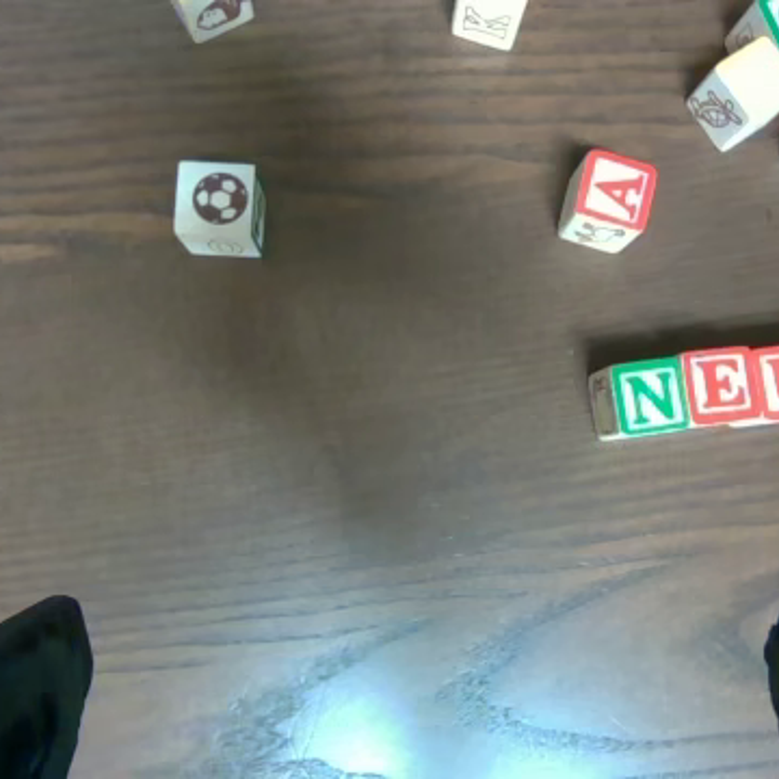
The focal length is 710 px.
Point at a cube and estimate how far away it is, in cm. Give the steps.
Pixel: (747, 89)
Edge pixels: (720, 62), (766, 122)
Size in the image = √((766 − 720)² + (122 − 62)²) = 76 px
Real size ≈ 3.2 cm
Depth = focal length × real size ÷ size in the image = 710 × 3.2 ÷ 76 = 29.9 cm
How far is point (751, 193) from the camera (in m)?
0.332
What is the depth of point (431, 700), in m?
0.293
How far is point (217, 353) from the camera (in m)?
0.302
